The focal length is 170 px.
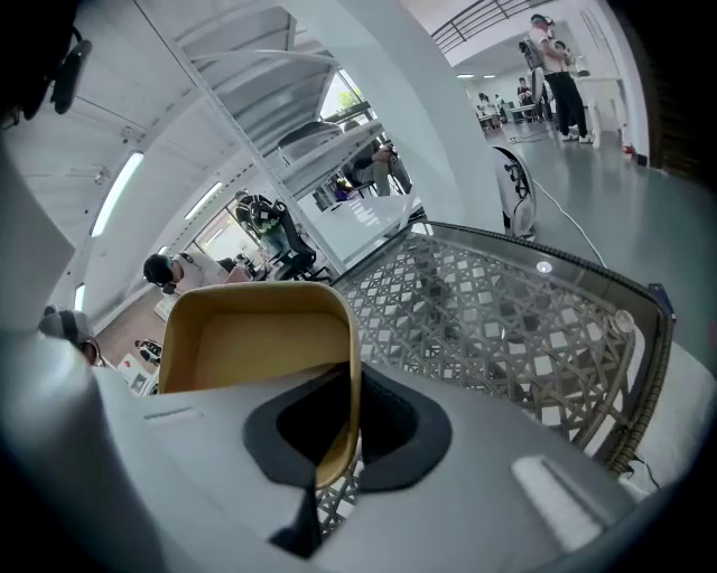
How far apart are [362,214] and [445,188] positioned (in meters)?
0.661

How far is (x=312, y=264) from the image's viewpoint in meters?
2.089

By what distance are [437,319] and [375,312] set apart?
0.430 ft

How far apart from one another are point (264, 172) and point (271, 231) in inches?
69.13

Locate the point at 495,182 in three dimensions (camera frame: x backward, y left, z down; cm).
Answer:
(-48.3, -53.6, -38.1)

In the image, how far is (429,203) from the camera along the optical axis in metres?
0.608

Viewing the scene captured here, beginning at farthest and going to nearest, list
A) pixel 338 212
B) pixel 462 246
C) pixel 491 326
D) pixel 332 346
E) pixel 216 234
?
pixel 216 234
pixel 338 212
pixel 462 246
pixel 491 326
pixel 332 346

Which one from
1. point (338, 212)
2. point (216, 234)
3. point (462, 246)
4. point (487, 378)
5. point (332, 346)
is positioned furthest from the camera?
point (216, 234)

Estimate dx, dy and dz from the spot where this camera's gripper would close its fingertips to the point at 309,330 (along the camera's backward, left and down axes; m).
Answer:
(-0.034, 0.032, -0.012)

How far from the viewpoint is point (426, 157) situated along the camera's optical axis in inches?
18.00

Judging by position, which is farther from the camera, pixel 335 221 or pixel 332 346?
pixel 335 221

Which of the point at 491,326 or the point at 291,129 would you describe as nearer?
the point at 491,326

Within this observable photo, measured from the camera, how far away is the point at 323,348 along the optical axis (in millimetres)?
136

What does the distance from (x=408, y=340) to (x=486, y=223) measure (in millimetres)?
601

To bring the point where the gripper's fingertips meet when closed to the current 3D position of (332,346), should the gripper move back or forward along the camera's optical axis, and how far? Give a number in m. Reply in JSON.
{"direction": "forward", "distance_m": 0.029}

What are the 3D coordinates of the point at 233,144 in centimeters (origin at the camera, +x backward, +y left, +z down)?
(-237.4, 239.0, -273.1)

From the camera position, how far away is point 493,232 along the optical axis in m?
0.290

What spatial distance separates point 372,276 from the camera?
45.2cm

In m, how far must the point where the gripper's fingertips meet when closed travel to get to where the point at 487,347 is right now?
0.200

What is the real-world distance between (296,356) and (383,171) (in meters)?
1.769

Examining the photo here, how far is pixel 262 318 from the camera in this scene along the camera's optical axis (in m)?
0.144

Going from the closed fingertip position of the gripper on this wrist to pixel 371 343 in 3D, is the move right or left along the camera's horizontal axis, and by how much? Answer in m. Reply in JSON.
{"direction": "right", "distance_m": 0.038}

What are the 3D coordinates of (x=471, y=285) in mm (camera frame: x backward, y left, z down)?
(-262, -202, 5)

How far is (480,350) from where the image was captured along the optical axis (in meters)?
0.186

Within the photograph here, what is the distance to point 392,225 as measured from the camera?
2.419 ft

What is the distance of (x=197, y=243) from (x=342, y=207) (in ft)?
15.880

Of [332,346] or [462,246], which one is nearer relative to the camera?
[332,346]
